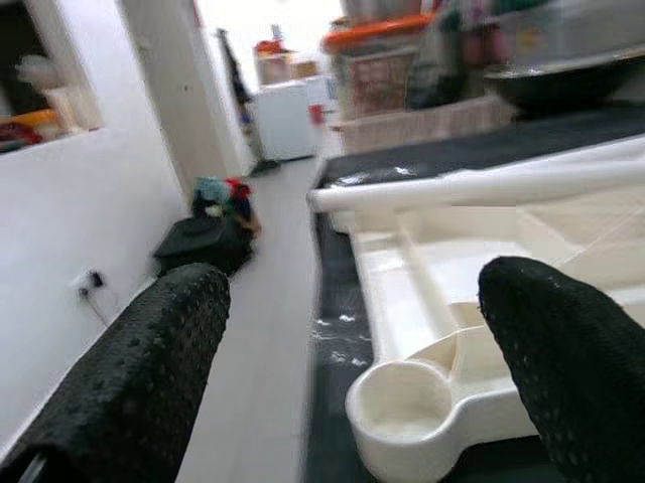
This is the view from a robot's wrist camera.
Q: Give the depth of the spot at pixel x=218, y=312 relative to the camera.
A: 93mm
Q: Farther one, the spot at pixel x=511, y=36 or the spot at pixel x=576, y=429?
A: The spot at pixel x=511, y=36
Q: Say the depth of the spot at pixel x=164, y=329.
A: 70mm
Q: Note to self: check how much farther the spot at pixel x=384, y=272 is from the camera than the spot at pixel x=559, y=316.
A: 310mm
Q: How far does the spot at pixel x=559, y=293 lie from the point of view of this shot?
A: 77mm
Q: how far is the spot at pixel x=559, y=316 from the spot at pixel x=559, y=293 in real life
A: 6mm
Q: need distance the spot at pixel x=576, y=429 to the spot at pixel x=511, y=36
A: 1198mm
